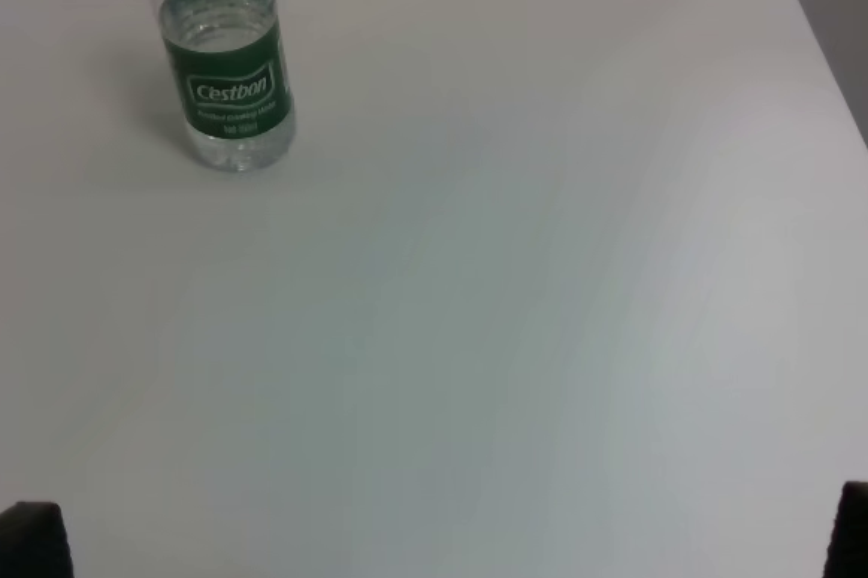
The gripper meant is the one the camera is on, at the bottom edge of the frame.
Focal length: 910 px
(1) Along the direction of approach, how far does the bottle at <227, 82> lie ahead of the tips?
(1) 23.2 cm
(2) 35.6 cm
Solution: 2
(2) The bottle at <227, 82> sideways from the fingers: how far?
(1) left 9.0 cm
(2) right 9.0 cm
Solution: 1
